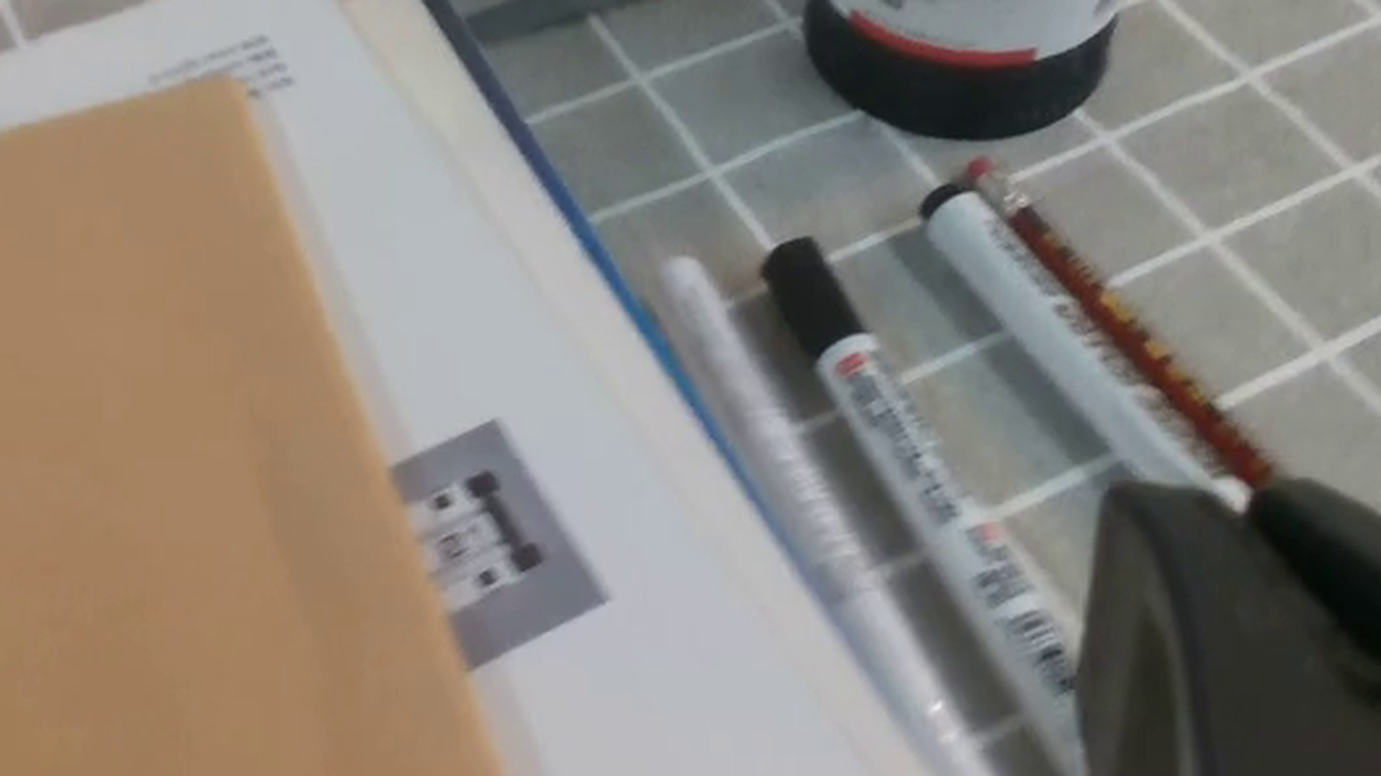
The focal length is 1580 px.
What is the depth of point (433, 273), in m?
0.326
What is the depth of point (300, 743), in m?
0.256
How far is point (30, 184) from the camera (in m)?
0.330
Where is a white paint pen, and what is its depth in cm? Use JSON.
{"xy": [968, 543], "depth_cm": 32.5}
